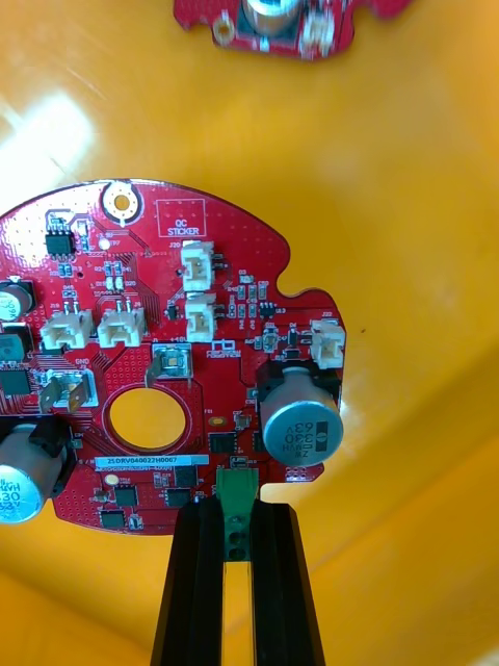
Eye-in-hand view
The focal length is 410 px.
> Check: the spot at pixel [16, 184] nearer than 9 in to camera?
Yes
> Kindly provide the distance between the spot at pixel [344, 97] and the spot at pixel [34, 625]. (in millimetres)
250 mm
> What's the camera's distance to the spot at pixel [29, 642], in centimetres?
17.7 cm
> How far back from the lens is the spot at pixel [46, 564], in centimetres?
18.8 cm
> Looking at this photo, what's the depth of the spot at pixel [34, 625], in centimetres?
18.2 cm
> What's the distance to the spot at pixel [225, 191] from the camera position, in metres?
0.138 m
